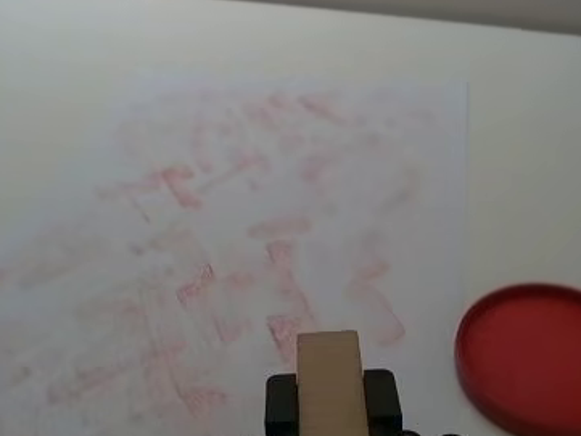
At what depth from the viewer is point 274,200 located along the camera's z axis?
0.953 feet

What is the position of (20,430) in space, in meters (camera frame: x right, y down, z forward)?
(-0.087, 0.069, 0.206)

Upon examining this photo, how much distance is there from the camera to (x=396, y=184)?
0.293 metres

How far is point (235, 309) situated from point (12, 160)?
0.170 metres

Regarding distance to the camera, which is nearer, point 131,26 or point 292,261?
point 292,261

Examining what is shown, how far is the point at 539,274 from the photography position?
24.2 centimetres

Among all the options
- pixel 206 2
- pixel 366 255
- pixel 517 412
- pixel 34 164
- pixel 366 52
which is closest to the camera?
pixel 517 412

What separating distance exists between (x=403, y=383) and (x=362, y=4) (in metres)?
0.337

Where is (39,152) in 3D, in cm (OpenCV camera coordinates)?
(-13.2, -3.5, 34.0)

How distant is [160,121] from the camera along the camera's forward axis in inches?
13.98

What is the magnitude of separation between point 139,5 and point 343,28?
0.552ft

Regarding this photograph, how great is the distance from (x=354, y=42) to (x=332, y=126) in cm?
10.7

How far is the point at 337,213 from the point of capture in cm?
28.1

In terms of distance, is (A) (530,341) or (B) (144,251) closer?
(A) (530,341)

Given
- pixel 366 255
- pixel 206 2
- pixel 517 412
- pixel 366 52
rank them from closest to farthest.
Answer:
pixel 517 412 < pixel 366 255 < pixel 366 52 < pixel 206 2

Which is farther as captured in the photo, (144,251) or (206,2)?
(206,2)

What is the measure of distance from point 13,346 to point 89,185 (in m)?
0.099

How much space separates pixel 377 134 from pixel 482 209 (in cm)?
7.7

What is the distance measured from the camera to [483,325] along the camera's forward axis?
0.723ft

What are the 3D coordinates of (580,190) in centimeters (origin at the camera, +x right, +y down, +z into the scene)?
(13.1, -1.2, 27.9)

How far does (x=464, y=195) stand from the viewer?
11.14 inches

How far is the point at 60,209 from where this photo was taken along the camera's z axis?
29.8 centimetres

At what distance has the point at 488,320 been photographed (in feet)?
0.729
